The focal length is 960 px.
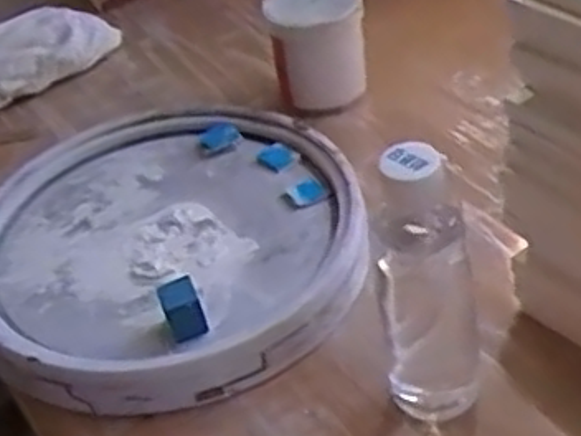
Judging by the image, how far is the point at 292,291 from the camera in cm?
65.0

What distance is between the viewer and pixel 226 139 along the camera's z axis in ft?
2.648

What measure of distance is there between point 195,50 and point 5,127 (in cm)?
20.1

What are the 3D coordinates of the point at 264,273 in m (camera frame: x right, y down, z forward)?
(-0.018, 0.039, 0.687)

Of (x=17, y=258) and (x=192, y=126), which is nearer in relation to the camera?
(x=17, y=258)

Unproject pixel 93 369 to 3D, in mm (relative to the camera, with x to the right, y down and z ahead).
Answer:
(-126, 96, 617)

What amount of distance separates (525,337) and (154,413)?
0.252 metres

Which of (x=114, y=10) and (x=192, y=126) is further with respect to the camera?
(x=114, y=10)

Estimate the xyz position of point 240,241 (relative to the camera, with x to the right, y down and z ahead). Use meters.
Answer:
(-0.037, 0.018, 0.712)

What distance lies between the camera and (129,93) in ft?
3.016

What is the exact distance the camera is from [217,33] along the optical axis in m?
1.019

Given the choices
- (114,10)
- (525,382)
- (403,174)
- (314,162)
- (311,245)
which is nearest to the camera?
(403,174)

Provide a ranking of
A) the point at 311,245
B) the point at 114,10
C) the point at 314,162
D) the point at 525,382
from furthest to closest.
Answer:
the point at 114,10, the point at 314,162, the point at 311,245, the point at 525,382

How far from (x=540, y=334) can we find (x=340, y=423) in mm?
155

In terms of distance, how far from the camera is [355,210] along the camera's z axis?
2.296 feet

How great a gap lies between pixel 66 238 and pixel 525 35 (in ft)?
1.289

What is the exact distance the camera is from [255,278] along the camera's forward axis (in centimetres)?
68.2

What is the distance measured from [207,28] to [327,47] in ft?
0.882

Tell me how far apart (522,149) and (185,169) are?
31.6 centimetres

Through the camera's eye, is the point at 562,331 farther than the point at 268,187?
No

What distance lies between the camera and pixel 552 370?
626mm

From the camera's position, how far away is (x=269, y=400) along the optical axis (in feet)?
2.053

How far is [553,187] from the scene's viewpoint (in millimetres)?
573
